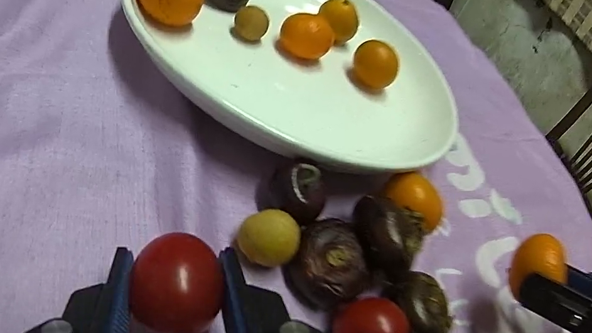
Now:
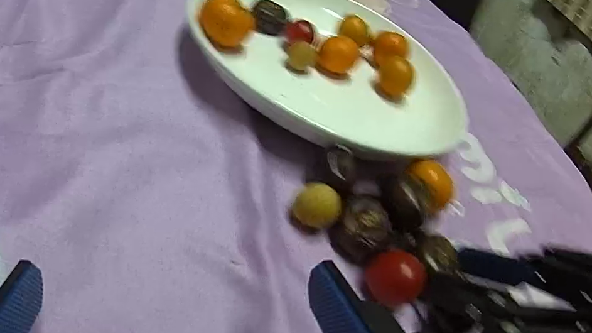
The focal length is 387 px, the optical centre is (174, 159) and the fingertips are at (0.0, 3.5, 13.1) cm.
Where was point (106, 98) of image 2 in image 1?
[13, 92]
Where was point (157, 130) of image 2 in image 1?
[68, 134]
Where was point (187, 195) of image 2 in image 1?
[100, 221]
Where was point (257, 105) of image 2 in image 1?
[200, 103]
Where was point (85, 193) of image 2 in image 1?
out of view
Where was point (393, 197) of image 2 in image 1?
[370, 229]
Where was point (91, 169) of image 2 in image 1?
out of view
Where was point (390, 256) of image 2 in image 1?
[363, 304]
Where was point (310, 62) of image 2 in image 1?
[272, 43]
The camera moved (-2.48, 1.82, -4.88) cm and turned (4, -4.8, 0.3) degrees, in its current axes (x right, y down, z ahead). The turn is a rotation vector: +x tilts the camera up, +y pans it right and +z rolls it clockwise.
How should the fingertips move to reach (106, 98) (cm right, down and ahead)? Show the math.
Same point in image 1: (13, 92)
Lens distortion: too large to triangulate
Depth ≈ 24.5 cm
Right of the camera = (x - centre x) * depth / focal length = (106 - 174) * 24.5 / 387 = -4.3 cm
Down from the camera = (y - centre y) * depth / focal length = (98 - 159) * 24.5 / 387 = -3.9 cm
From the fingertips = (right, down, depth) - fingertips = (-4.3, -3.9, 24.5) - (0.0, 3.5, 13.1) = (-4.3, -7.4, 11.4) cm
Would closing now pinch that exact spot? no
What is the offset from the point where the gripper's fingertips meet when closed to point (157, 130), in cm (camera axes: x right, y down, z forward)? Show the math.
Same point in image 1: (68, 134)
Lens distortion: small
Without the rotation = (68, 134) rotated by (-4, 4.8, -0.3) degrees = (102, 162)
Shift in x = 102 - 157 = -55 px
Pixels from centre = 102 - 174 = -72 px
Depth = (focal length * move right - pixels from centre * move ahead) / shift = (387 * (-2.48) - (-72) * (-4.88)) / (-55) = (-959.76 - 351.36) / (-55) = -1311.12 / (-55) = 23.8 cm
Right of the camera = (x - centre x) * depth / focal length = (157 - 174) * 23.8 / 387 = -1.0 cm
Down from the camera = (y - centre y) * depth / focal length = (130 - 159) * 23.8 / 387 = -1.8 cm
From the fingertips = (right, down, depth) - fingertips = (-1.0, -1.8, 23.8) - (0.0, 3.5, 13.1) = (-1.0, -5.3, 10.7) cm
Would closing now pinch that exact spot? no
